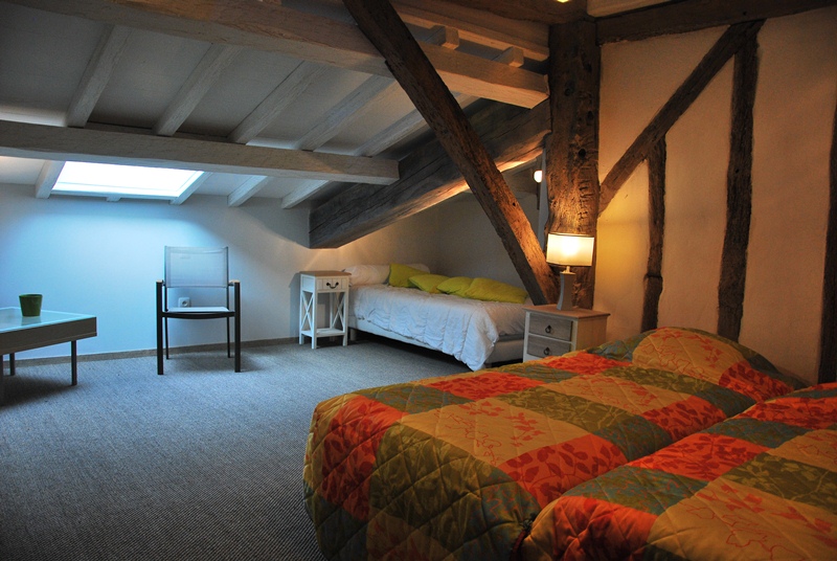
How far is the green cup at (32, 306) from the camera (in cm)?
394.3
